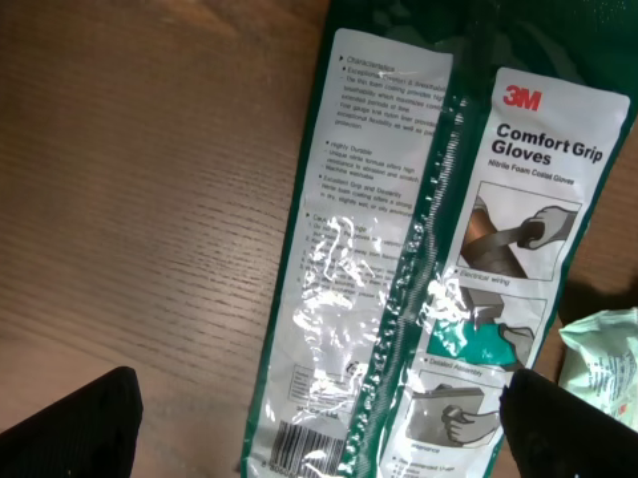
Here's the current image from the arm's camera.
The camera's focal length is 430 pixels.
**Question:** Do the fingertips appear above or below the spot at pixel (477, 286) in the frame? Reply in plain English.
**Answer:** In the frame, the fingertips are below the spot at pixel (477, 286).

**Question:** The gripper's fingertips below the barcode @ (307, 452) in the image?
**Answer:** Nope.

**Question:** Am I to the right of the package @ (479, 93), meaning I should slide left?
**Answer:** nope

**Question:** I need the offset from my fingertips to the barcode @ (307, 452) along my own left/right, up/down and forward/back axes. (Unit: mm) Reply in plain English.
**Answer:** For the jaws to reach the barcode @ (307, 452), they need to travel 5 mm to the left, 130 mm down and 85 mm forward.

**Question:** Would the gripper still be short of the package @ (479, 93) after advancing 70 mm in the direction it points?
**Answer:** yep

